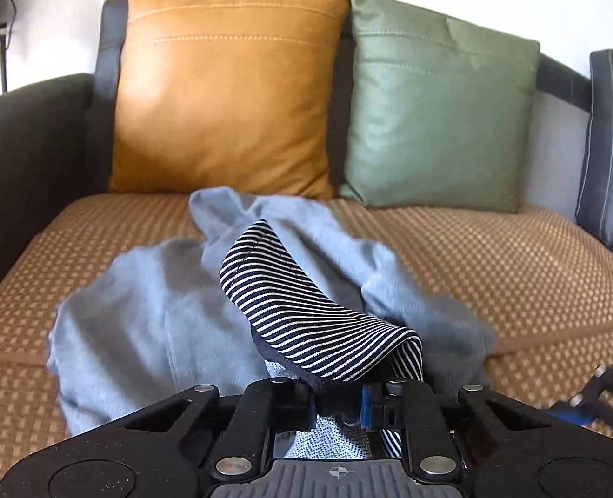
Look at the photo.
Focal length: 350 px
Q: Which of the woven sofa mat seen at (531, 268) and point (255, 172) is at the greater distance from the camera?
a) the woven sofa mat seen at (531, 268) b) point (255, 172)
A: b
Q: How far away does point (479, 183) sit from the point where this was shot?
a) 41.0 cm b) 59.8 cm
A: b
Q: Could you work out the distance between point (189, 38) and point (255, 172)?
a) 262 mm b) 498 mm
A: a
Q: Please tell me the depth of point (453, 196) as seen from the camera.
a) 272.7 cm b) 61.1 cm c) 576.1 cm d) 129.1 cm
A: b
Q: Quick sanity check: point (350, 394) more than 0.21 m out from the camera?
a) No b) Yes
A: a
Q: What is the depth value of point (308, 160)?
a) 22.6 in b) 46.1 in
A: a
